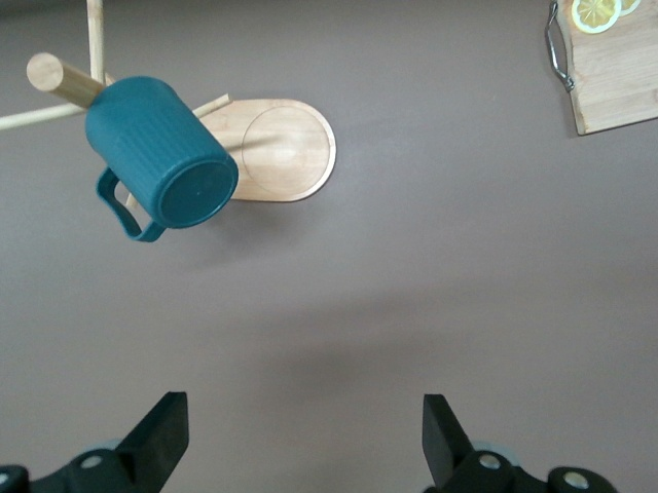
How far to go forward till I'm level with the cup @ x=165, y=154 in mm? Roughly 119 mm.
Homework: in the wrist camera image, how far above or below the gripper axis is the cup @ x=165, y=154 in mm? Go 119 mm up.
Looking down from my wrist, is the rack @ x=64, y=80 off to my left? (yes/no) yes
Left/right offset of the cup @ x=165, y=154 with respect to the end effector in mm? Close to 105 mm to the left.
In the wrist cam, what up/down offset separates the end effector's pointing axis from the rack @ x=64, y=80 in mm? Move 168 mm up.
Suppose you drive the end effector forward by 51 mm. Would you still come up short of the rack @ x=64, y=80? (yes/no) yes
